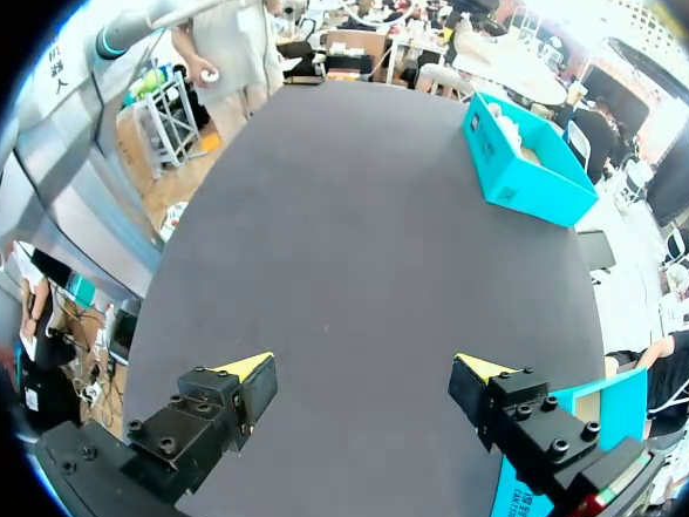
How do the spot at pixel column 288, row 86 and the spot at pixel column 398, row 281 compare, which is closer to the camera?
The spot at pixel column 398, row 281
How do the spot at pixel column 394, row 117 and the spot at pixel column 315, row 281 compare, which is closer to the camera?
The spot at pixel column 315, row 281
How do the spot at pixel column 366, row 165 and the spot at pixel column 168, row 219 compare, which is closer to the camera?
The spot at pixel column 366, row 165
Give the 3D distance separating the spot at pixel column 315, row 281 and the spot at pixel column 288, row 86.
About 80.7 centimetres
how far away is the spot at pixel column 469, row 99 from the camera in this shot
About 185.6 centimetres
